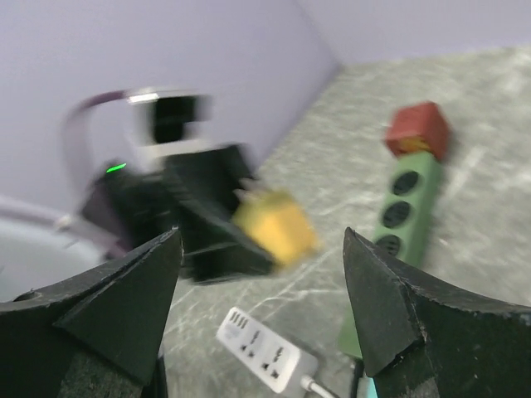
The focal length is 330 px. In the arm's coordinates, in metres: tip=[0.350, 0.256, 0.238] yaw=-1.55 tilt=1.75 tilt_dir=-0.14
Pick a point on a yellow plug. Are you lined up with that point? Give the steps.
Yellow plug: pixel (270, 215)
Where the gripper would land if lowered vertically: below the picture
Gap right in the picture ≈ -0.010 m
Gap up in the picture ≈ 0.038 m
Picture right, in the arm's axes = (cos(yaw), sin(yaw)) = (cos(-1.55), sin(-1.55)) = (0.021, -1.000)
Picture up, in the arm's axes = (-sin(yaw), cos(yaw)) = (1.000, 0.021)
Move = gap right * picture right + gap up * picture up = -0.010 * (0.021, -1.000) + 0.038 * (1.000, 0.021) = (0.038, 0.011) m
Goal = tip + move = (0.350, 0.256) + (0.038, 0.011) = (0.388, 0.267) m
Length of the move = sqrt(0.038^2 + 0.011^2) = 0.040 m
Lined up (within 0.02 m)? 0.040 >= 0.02, so no
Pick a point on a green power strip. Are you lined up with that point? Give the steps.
Green power strip: pixel (401, 234)
Where the gripper would land if lowered vertically: below the picture
Gap right in the picture ≈ 0.020 m
Gap up in the picture ≈ 0.143 m
Picture right, in the arm's axes = (cos(yaw), sin(yaw)) = (cos(-1.55), sin(-1.55)) = (0.021, -1.000)
Picture up, in the arm's axes = (-sin(yaw), cos(yaw)) = (1.000, 0.021)
Move = gap right * picture right + gap up * picture up = 0.020 * (0.021, -1.000) + 0.143 * (1.000, 0.021) = (0.143, -0.017) m
Goal = tip + move = (0.350, 0.256) + (0.143, -0.017) = (0.493, 0.239) m
Length of the move = sqrt(0.143^2 + (-0.017)^2) = 0.144 m
Lined up (within 0.02 m)? 0.144 >= 0.02, so no
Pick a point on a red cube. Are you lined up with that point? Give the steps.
Red cube: pixel (419, 128)
Where the gripper would land if lowered vertically: below the picture
Gap right in the picture ≈ 0.095 m
Gap up in the picture ≈ 0.245 m
Picture right, in the arm's axes = (cos(yaw), sin(yaw)) = (cos(-1.55), sin(-1.55)) = (0.021, -1.000)
Picture up, in the arm's axes = (-sin(yaw), cos(yaw)) = (1.000, 0.021)
Move = gap right * picture right + gap up * picture up = 0.095 * (0.021, -1.000) + 0.245 * (1.000, 0.021) = (0.247, -0.090) m
Goal = tip + move = (0.350, 0.256) + (0.247, -0.090) = (0.597, 0.166) m
Length of the move = sqrt(0.247^2 + (-0.090)^2) = 0.263 m
Lined up (within 0.02 m)? 0.263 >= 0.02, so no
